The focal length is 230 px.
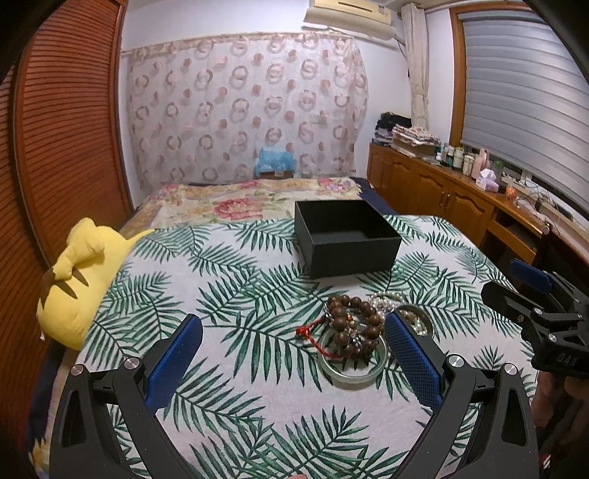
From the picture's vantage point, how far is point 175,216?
1.054m

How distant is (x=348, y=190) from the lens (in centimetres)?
141.0

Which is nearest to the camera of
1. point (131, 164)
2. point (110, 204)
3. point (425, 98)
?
point (110, 204)

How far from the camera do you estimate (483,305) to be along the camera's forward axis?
0.247 metres

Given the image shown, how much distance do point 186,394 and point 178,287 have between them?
0.492 feet

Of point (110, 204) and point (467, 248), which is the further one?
point (110, 204)

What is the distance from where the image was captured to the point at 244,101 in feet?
5.518

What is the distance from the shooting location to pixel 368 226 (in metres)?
0.374

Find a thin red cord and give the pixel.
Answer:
[309, 331]

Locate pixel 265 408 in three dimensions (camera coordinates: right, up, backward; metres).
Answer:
(-0.025, -0.136, -0.160)

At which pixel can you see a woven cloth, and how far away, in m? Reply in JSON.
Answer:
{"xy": [228, 294], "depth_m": 0.270}

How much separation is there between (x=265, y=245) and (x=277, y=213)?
76.7 cm

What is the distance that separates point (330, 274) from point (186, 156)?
2085mm

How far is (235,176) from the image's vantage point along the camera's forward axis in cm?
205.8

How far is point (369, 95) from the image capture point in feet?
5.897

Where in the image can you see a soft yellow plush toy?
[77,279]

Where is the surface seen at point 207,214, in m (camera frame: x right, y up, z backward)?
(-0.449, 0.188, -1.094)

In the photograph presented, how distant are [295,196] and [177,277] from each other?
1.069 metres

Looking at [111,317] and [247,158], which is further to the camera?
[247,158]

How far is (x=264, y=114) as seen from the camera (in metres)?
1.799
